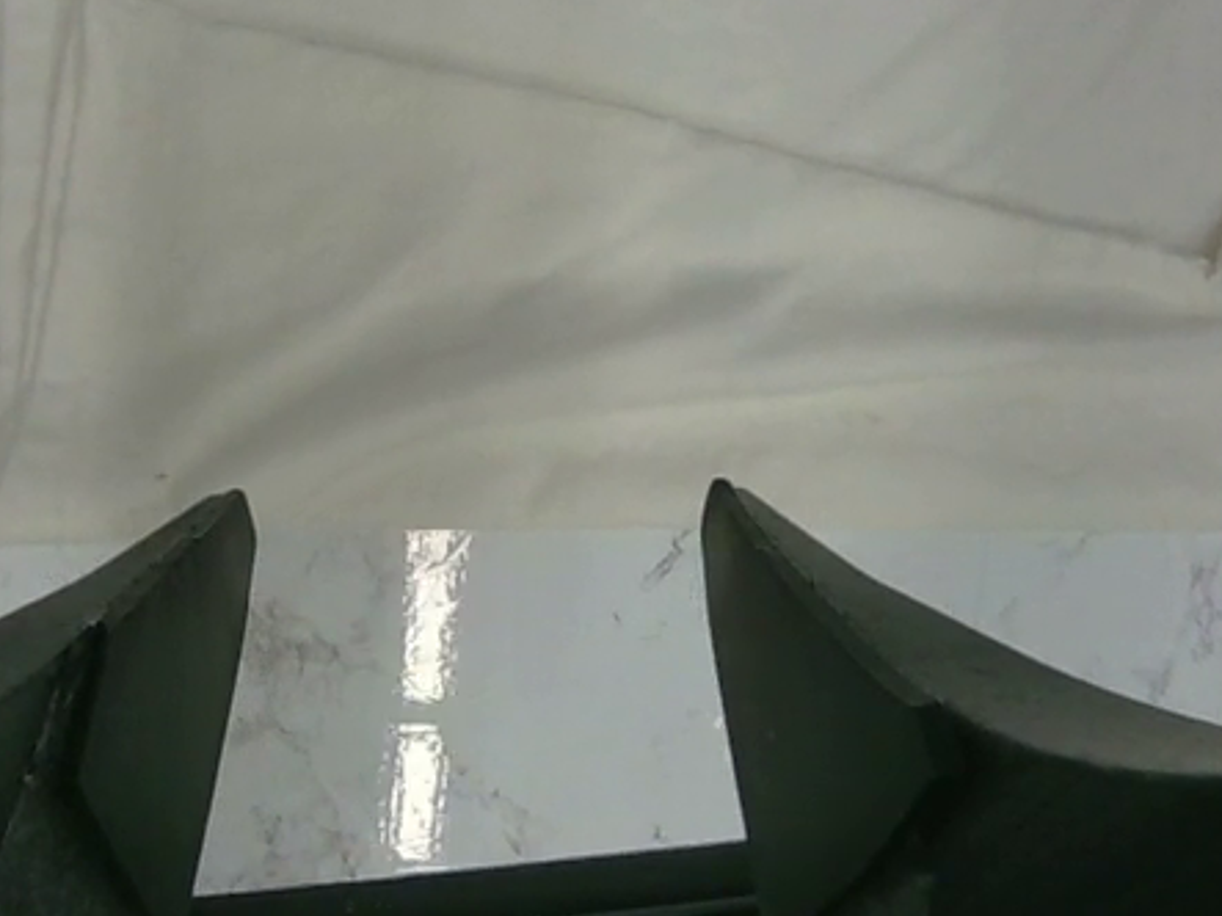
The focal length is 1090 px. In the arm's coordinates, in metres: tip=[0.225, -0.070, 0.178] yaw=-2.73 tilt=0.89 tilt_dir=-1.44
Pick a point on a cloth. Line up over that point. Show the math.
Cloth: at (508, 120)
Spot straight below the gripper: (287, 424)
Offset right in the image ≈ 0.066 m
Offset up in the image ≈ 0.089 m
Image right, in the arm's axes = (cos(yaw), sin(yaw)) = (cos(-2.73), sin(-2.73)) = (-0.916, -0.400)
Image up, in the arm's axes = (-sin(yaw), cos(yaw)) = (0.400, -0.916)
Move = offset right × image right + offset up × image up = 0.066 × (-0.916, -0.400) + 0.089 × (0.400, -0.916) = (-0.025, -0.108) m
Goal = tip + move = (0.225, -0.070) + (-0.025, -0.108) = (0.200, -0.178) m
Distance to move = √((-0.025)² + (-0.108)²) = 0.111 m
Lined up already (within 0.02 m)? 0.111 ≥ 0.02, so no
